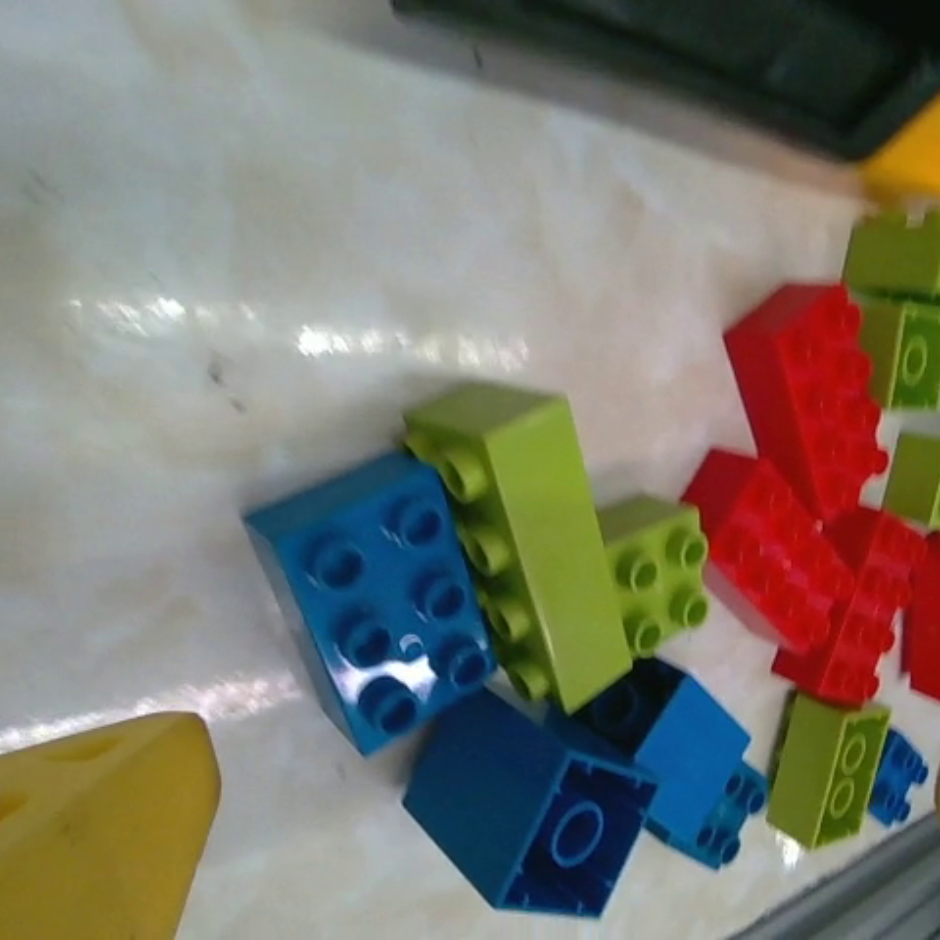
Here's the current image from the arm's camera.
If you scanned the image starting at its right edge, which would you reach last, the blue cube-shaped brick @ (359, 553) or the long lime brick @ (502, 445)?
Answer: the blue cube-shaped brick
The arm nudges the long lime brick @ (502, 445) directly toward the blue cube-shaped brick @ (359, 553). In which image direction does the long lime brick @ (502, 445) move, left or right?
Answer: left
